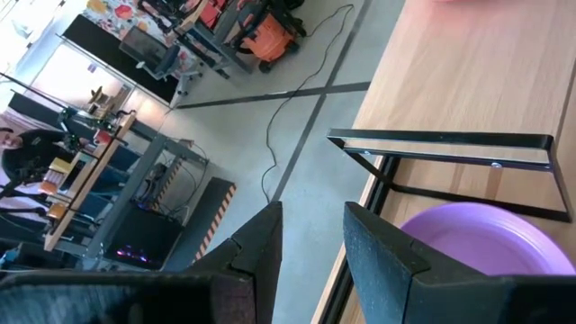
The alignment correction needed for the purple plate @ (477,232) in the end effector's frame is 0.214 metres to the right and 0.140 metres down.
